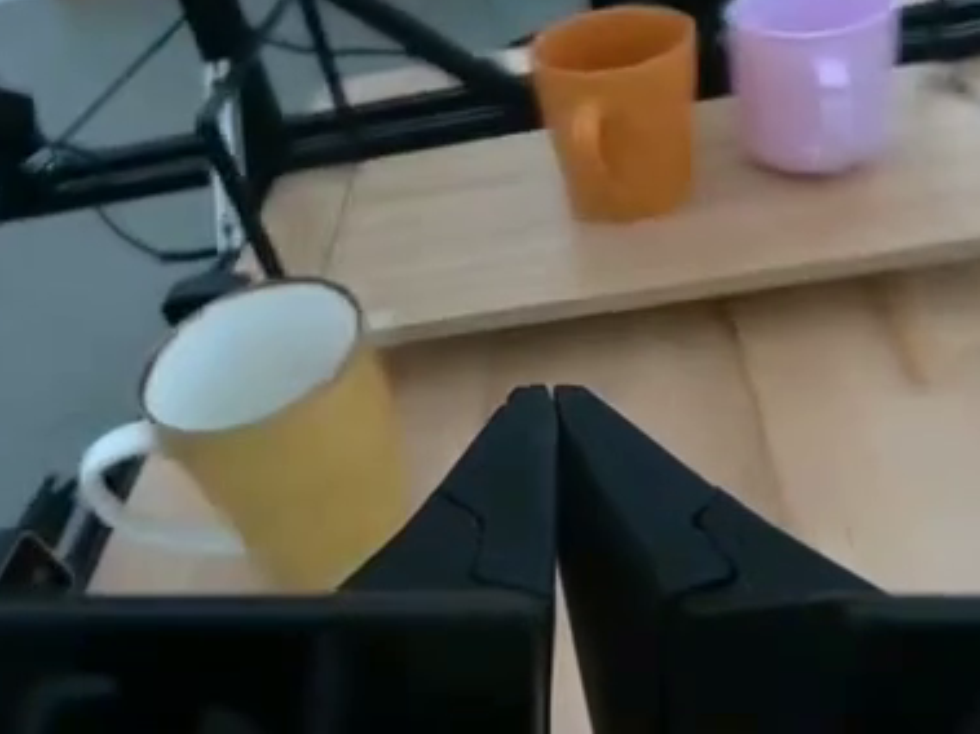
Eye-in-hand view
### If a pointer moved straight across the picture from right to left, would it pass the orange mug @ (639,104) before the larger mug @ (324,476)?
yes

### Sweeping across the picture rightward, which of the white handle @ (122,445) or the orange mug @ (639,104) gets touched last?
the orange mug

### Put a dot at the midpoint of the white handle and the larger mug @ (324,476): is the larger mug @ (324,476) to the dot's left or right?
right

